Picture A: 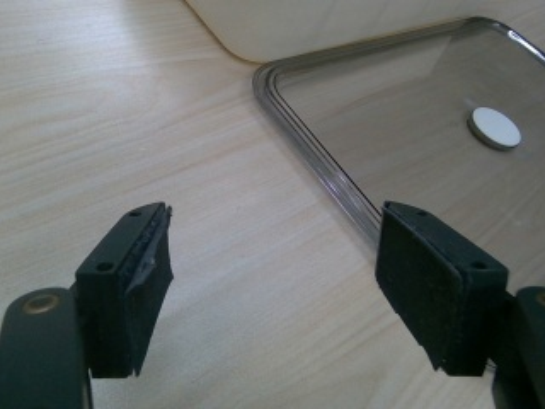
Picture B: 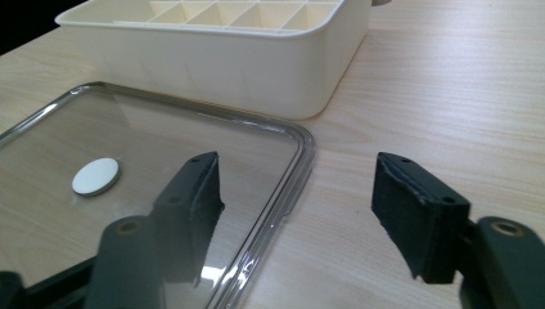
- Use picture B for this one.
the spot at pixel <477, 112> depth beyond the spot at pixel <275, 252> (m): 0.05
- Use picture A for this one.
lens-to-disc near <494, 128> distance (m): 0.27
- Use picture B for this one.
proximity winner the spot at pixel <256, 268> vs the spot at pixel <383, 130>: spot at pixel <256, 268>
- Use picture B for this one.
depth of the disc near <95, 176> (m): 0.21
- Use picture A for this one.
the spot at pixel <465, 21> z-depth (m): 0.36
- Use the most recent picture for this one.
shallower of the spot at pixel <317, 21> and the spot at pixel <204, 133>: spot at pixel <204, 133>
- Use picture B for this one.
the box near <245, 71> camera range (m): 0.21
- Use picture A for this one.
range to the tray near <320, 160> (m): 0.21
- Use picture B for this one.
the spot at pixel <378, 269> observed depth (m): 0.14
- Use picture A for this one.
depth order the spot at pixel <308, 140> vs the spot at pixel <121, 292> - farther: spot at pixel <308, 140>
